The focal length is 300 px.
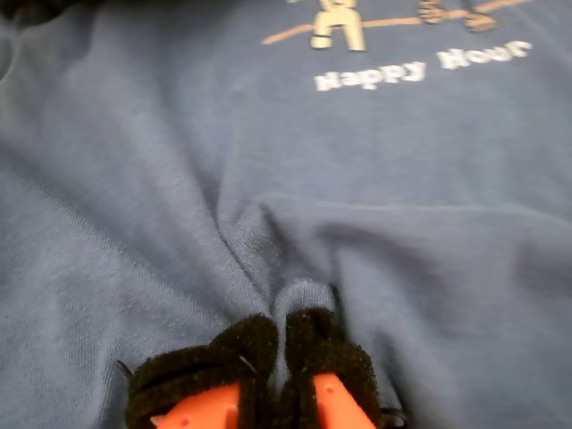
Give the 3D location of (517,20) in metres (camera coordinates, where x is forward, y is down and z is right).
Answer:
(0.117, -0.077, 0.102)

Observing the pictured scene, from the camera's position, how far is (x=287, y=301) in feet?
0.298

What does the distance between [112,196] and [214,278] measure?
0.049 m

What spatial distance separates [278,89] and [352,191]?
4.9cm

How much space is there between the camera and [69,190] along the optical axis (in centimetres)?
11.1

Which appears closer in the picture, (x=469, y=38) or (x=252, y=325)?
(x=252, y=325)

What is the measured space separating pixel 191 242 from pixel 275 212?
0.029 meters

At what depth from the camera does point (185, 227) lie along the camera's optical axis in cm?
9.9

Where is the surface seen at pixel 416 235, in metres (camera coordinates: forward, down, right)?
(0.091, 0.006, 0.046)

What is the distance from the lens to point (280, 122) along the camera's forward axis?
0.364 ft

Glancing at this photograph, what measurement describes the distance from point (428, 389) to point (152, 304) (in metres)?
0.082

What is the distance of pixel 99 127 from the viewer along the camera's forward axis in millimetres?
115

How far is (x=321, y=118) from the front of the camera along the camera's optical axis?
111 mm

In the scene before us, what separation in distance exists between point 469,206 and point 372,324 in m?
0.048

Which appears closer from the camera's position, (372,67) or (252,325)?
(252,325)

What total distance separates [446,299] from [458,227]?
22 mm

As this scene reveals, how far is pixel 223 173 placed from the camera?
0.344 feet

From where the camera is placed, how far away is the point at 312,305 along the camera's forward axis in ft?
0.294

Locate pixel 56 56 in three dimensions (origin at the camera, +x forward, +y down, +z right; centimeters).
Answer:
(12.9, -6.7, -8.7)

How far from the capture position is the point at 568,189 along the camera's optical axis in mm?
94
